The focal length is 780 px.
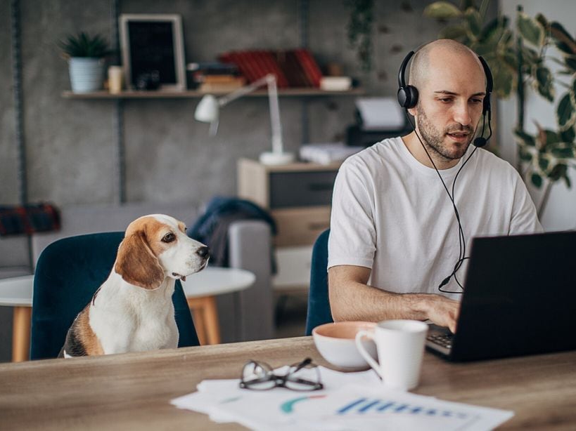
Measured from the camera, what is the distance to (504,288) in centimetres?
117

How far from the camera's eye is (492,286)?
45.6 inches

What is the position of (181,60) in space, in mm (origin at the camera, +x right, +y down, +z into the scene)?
(-597, -871, 4401)

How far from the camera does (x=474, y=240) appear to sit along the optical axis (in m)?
1.11

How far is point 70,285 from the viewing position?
5.50 ft

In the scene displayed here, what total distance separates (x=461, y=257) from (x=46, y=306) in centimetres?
94

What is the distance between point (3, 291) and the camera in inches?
110

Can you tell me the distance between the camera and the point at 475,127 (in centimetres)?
178

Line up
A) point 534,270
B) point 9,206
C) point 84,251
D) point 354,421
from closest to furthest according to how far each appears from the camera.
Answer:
point 354,421, point 534,270, point 84,251, point 9,206

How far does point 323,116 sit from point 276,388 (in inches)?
148

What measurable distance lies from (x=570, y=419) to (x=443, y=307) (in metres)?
0.37

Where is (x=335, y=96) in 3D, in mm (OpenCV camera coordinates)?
(288, -729, 4787)

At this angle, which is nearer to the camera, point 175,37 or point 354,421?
point 354,421

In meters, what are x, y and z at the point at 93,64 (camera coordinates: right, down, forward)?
(-1.02, -0.80, 4.16)

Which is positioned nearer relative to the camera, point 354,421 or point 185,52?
point 354,421

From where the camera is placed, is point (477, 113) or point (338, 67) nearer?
point (477, 113)

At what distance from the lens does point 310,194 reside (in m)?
4.25

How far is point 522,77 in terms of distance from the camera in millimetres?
3917

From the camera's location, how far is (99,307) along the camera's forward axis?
63.2 inches

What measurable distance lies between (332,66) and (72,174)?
5.27ft

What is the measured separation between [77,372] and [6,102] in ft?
11.1

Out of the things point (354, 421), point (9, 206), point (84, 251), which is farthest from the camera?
point (9, 206)

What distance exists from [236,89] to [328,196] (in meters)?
0.79
